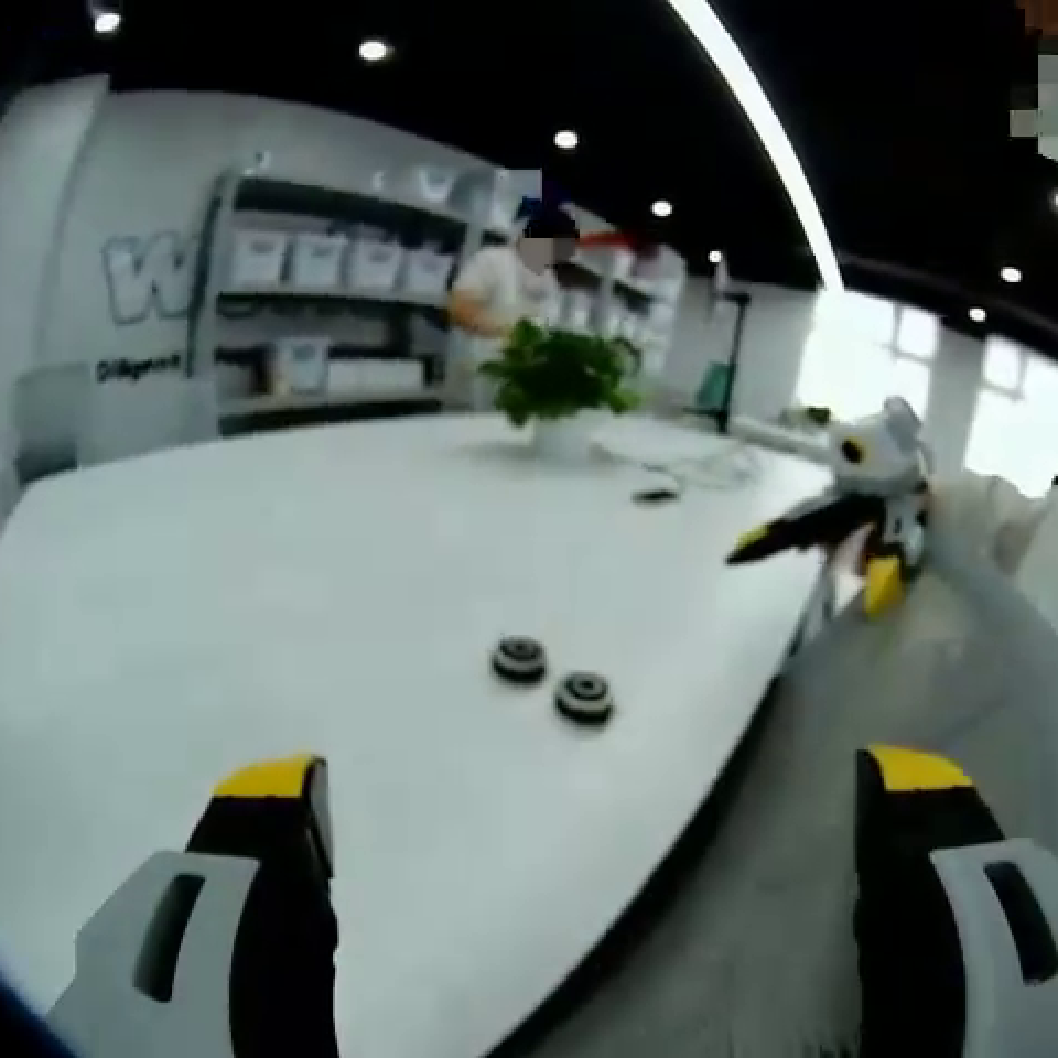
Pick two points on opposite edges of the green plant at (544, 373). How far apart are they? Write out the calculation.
Physical size: about 31.8 cm
Edge pixels: (481, 373), (631, 373)
Size in the image = 631 - 481 = 150 px
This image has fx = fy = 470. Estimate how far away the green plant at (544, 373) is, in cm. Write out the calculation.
Depth = focal length * physical size / size in the image = 470 * 31.8 / 150 = 99.6 cm
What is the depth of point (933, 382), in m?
3.74
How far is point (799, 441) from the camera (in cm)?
322.3
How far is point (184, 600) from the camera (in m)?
0.32
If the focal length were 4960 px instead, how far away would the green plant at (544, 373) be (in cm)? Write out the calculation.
Depth = focal length * physical size / size in the image = 4960 * 31.8 / 150 = 1051.5 cm
